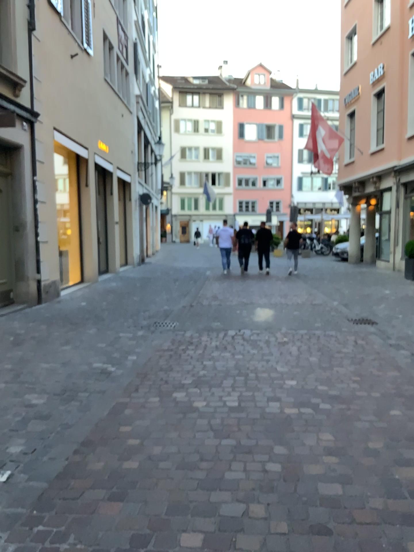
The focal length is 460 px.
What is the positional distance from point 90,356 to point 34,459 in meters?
2.26

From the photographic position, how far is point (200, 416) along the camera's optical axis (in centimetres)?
330

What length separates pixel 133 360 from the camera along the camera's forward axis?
15.9ft

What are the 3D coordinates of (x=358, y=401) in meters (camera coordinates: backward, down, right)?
(-3.54, 1.00, 1.16)

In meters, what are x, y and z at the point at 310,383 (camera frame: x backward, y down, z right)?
(-3.95, 0.97, 0.89)

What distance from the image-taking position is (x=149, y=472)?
99.4 inches

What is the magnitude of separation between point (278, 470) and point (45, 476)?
1267 mm

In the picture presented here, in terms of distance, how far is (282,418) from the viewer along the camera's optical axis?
127 inches

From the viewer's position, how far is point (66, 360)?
4.80 meters

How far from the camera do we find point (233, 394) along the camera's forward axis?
373 centimetres

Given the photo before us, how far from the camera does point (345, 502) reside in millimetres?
2205

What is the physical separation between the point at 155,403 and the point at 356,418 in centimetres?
148

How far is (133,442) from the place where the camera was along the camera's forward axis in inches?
115

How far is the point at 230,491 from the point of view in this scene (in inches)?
90.7

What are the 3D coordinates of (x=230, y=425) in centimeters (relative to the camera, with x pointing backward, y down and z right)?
(-312, 104, 17)
